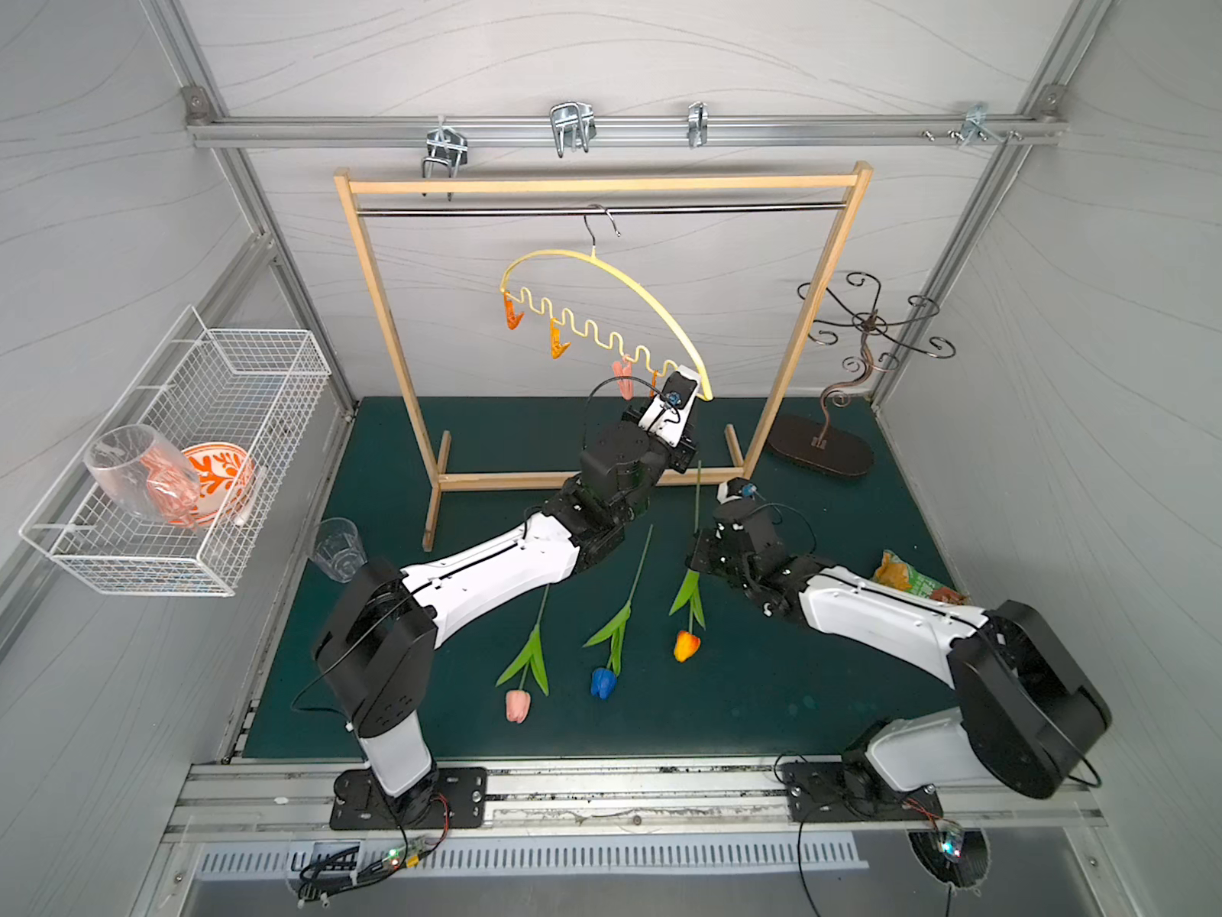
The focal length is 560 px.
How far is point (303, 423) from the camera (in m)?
0.755
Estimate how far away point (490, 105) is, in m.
0.798
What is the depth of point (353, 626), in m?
0.470
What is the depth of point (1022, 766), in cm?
43.9
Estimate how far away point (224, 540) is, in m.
0.597
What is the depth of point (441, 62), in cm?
77.7
